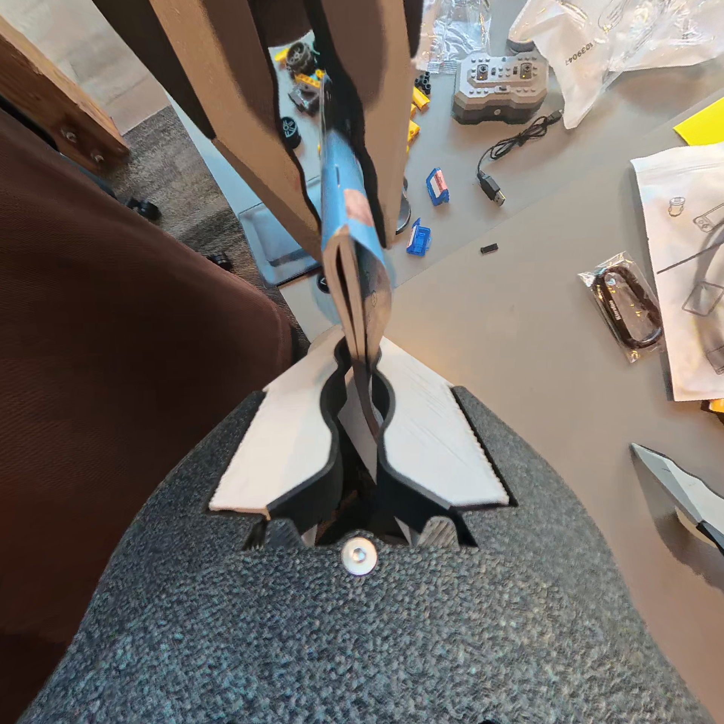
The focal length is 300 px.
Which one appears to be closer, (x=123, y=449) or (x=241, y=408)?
(x=241, y=408)

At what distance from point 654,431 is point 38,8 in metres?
2.594

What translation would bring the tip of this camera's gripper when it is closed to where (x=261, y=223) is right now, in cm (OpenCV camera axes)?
(-13.2, -16.8, 24.5)

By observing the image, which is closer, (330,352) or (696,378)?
(330,352)

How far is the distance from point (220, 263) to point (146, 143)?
2.133ft

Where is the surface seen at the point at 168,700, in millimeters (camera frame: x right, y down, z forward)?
(-24, 42, 38)

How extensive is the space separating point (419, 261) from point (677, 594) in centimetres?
38.7

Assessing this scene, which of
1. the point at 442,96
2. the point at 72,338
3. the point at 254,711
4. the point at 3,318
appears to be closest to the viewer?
the point at 254,711

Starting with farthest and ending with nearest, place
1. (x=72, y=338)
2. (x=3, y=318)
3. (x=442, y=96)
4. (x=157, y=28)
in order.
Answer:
(x=442, y=96), (x=72, y=338), (x=3, y=318), (x=157, y=28)

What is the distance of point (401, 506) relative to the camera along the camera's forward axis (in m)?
0.072

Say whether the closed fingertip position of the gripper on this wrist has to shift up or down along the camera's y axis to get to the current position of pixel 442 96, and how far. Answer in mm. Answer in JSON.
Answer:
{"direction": "up", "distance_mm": 330}

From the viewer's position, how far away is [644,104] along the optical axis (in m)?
0.365

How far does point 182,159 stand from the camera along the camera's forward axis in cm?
120.3

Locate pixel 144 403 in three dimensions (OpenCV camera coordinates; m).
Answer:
(-0.122, 0.023, 0.170)

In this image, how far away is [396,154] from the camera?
0.115 metres

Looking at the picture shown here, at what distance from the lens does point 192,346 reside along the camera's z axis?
8.22 inches

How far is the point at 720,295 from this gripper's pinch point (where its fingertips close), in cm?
30.5

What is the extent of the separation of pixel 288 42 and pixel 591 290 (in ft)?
0.938

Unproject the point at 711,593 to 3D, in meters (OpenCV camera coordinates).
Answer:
(0.281, 0.186, 0.244)

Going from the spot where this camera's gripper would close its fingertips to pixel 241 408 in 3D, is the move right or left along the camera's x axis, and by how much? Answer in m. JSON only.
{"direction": "left", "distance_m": 0.035}

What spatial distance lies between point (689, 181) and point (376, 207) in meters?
0.318

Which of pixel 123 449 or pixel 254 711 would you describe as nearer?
pixel 254 711

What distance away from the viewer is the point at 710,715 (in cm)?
23.6

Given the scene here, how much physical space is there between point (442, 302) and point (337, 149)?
0.678 feet

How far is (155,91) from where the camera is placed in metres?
1.242

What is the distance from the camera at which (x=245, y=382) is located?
0.813ft

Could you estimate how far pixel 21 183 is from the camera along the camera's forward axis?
145 mm
